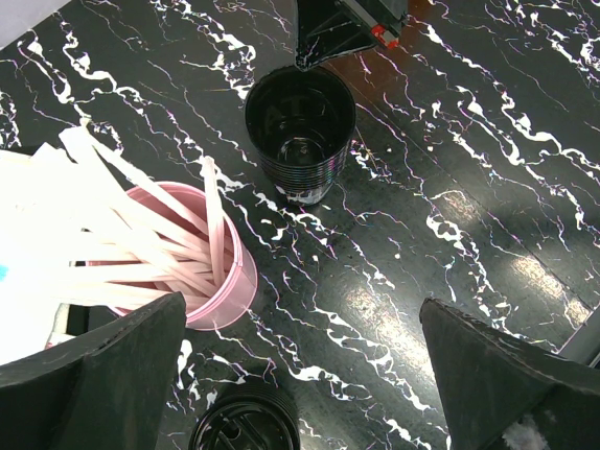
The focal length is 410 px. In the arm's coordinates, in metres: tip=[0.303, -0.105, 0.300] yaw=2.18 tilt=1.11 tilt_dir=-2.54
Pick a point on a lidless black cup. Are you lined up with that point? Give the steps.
Lidless black cup: at (299, 112)
Where the gripper would land, going straight down: (299, 338)
Error right in the image ~ -0.005 m
Error up in the image ~ 0.201 m
Image right, in the arm's axes = (cos(yaw), sin(yaw)) = (cos(2.18), sin(2.18)) = (-0.572, 0.820)
Image up, in the arm's axes = (-sin(yaw), cos(yaw)) = (-0.820, -0.572)
Move = error right * image right + error up * image up = -0.005 * (-0.572, 0.820) + 0.201 * (-0.820, -0.572) = (-0.162, -0.119) m
Goal = tip + move = (0.303, -0.105) + (-0.162, -0.119) = (0.141, -0.224) m
Distance to move = sqrt((-0.162)**2 + (-0.119)**2) = 0.201 m
Lined up (within 0.02 m)? 0.201 >= 0.02, so no
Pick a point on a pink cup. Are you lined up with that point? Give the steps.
Pink cup: at (208, 312)
Where the gripper would land, going straight down: (299, 338)
Error right in the image ~ -0.067 m
Error up in the image ~ 0.011 m
Image right, in the arm's axes = (cos(yaw), sin(yaw)) = (cos(2.18), sin(2.18)) = (-0.572, 0.820)
Image up, in the arm's axes = (-sin(yaw), cos(yaw)) = (-0.820, -0.572)
Move = error right * image right + error up * image up = -0.067 * (-0.572, 0.820) + 0.011 * (-0.820, -0.572) = (0.029, -0.061) m
Goal = tip + move = (0.303, -0.105) + (0.029, -0.061) = (0.332, -0.166) m
Distance to move = sqrt(0.029**2 + (-0.061)**2) = 0.068 m
Lined up (within 0.02 m)? 0.068 >= 0.02, so no
